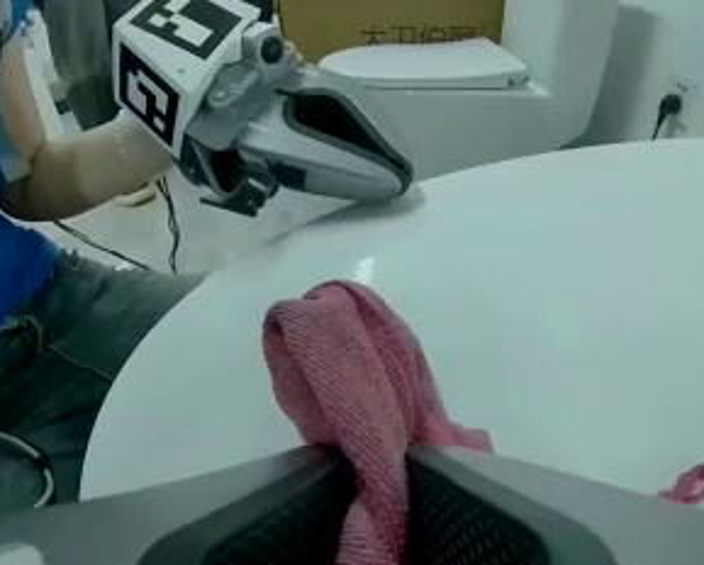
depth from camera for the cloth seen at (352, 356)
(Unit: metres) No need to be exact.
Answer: 0.11 m.
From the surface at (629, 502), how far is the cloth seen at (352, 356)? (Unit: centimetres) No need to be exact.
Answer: 8 cm.
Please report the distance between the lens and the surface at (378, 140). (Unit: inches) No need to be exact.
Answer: 9 in.
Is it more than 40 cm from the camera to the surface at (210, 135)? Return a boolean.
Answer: False
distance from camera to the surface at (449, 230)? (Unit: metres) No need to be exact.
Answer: 0.21 m.
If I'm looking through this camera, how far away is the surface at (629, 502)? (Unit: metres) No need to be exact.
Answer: 0.06 m.
